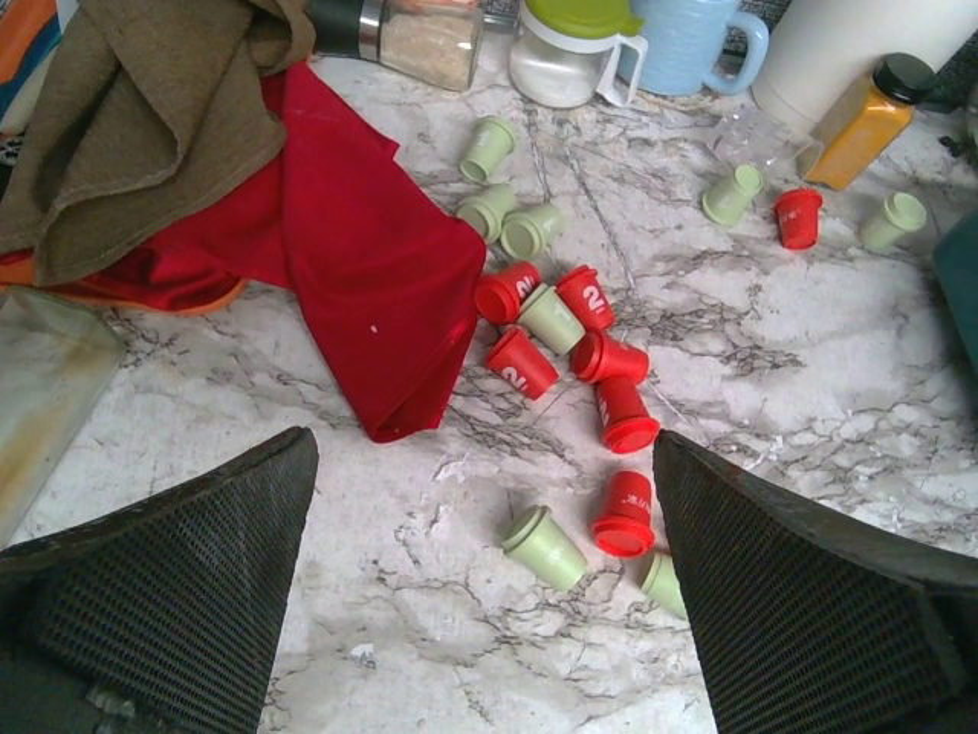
the red cloth at 330,225 side relative to gripper (left/right) = left
the brown cloth at 150,123 side-to-side offset (m; positive means right) = -0.207
